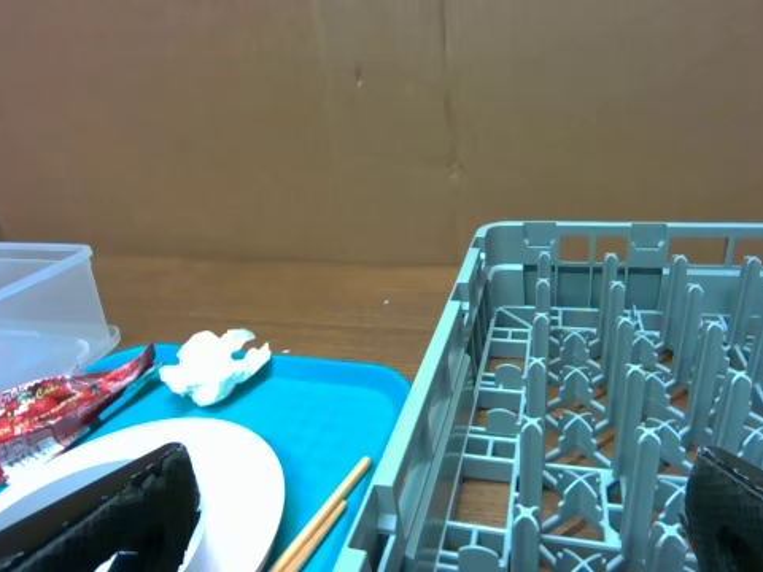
(1) Straight-line distance, gripper fingertips to the red wrapper in cm? Round it.
Solution: 40 centimetres
(2) Straight-line distance, gripper fingertips to the plate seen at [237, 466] in cm? Round it.
Solution: 28 centimetres
(3) Straight-line distance, gripper fingertips to the white tissue in cm? Round it.
Solution: 36 centimetres
